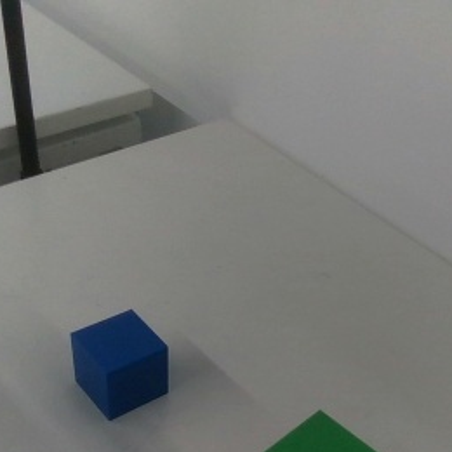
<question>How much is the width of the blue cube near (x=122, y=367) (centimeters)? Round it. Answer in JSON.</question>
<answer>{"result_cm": 7}</answer>
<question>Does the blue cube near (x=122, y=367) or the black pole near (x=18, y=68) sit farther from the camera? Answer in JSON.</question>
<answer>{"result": "black pole"}</answer>
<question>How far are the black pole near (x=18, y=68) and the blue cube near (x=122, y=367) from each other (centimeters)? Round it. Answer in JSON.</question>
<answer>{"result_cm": 38}</answer>
